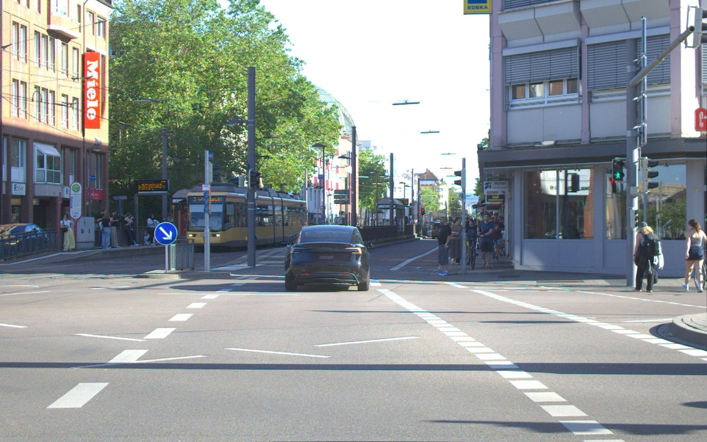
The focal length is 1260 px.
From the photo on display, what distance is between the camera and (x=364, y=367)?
12.4 m

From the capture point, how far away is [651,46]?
34961mm

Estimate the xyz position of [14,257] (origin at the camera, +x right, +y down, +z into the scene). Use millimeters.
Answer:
(-12387, 1493, 46443)

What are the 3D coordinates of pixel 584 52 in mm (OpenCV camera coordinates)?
(6804, -4748, 36729)

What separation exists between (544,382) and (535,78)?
27.9 m

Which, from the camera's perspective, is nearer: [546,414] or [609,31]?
[546,414]

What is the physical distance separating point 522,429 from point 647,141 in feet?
78.8

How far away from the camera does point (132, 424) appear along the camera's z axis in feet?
29.4

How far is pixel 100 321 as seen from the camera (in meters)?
19.4

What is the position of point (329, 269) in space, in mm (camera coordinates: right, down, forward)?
(-447, 1093, 26188)

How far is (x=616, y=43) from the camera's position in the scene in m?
35.7

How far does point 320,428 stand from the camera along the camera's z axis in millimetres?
8730

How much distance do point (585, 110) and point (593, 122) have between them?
0.53 metres

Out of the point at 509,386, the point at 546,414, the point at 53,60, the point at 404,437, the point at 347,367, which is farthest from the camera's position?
the point at 53,60

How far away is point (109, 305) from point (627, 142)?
17535 millimetres

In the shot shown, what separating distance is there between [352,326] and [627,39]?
20298mm

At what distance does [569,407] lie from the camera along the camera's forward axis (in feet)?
31.8

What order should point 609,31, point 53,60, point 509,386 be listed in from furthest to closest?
point 53,60 > point 609,31 > point 509,386

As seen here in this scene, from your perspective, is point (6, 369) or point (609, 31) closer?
point (6, 369)

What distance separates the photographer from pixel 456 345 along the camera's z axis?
1481 cm

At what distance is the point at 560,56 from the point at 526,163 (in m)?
3.29

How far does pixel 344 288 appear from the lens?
26.3m
